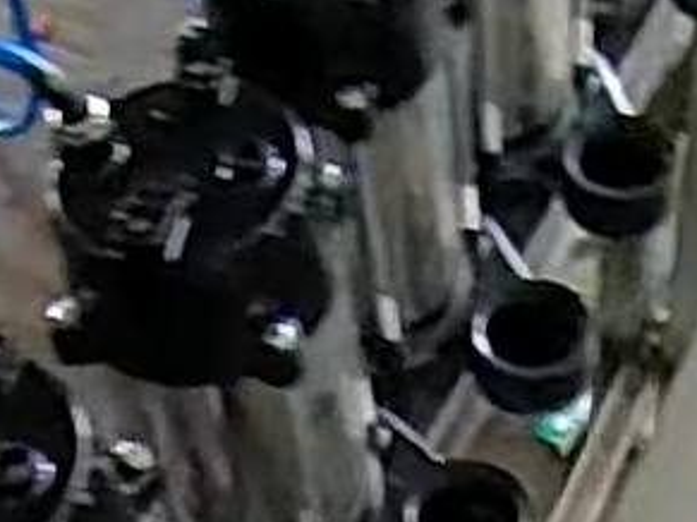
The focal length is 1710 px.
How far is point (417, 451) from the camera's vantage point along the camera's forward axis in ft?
2.385

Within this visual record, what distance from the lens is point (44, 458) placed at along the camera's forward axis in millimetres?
488

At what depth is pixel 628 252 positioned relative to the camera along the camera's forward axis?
150.1 cm

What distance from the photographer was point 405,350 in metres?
0.761

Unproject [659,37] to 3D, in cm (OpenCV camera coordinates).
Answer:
(17.1, -12.3, 93.8)

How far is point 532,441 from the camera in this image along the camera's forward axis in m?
1.679

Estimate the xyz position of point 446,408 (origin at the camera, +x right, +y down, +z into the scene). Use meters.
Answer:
(0.045, 0.067, 0.779)

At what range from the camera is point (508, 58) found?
0.793 metres

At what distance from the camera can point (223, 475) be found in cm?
66.3

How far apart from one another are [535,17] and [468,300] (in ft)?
0.448

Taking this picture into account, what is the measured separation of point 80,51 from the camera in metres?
0.956

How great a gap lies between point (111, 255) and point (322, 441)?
143 mm

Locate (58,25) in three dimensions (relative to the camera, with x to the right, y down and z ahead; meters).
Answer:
(-0.161, -0.131, 0.964)

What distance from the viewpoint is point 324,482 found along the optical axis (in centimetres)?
65.8
